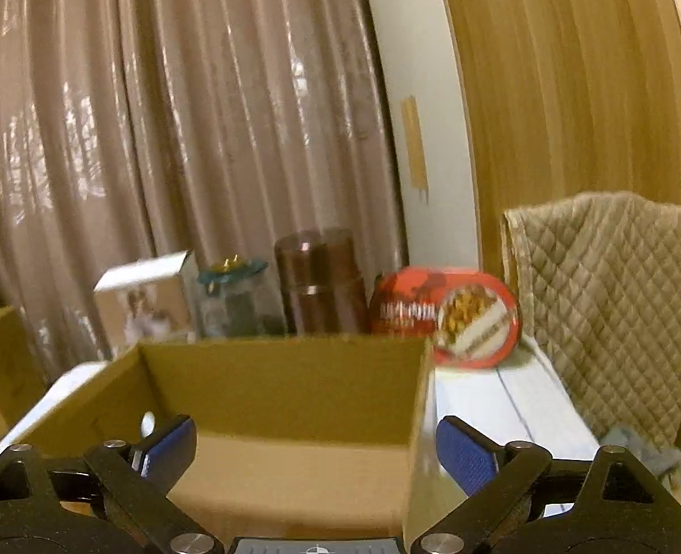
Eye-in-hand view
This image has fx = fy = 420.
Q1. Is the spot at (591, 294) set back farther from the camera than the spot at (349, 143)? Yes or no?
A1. no

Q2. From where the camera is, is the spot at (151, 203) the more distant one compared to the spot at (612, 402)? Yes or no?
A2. yes

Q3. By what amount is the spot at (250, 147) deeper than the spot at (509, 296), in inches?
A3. 35.0in

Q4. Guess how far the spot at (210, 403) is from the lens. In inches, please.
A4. 18.0in

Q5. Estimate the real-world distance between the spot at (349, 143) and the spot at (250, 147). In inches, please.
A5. 13.5in

